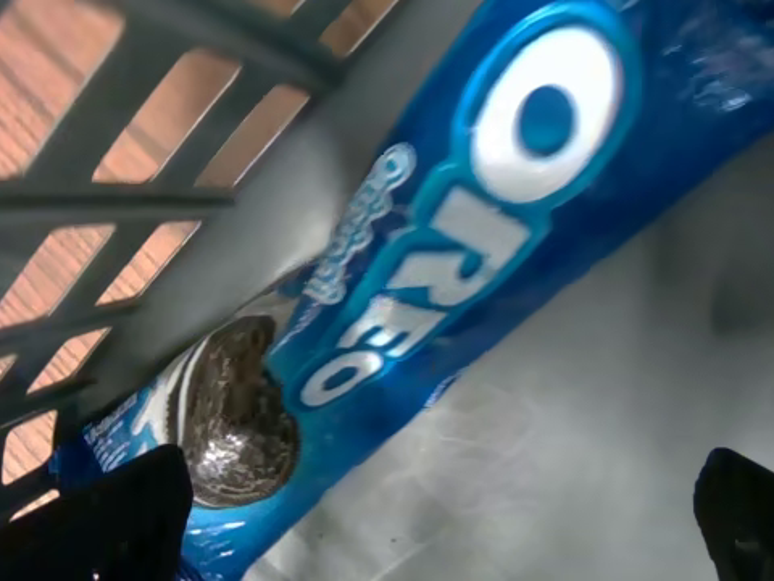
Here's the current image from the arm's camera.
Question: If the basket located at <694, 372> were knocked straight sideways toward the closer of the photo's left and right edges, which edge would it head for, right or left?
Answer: right

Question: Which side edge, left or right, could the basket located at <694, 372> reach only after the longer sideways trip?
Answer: left

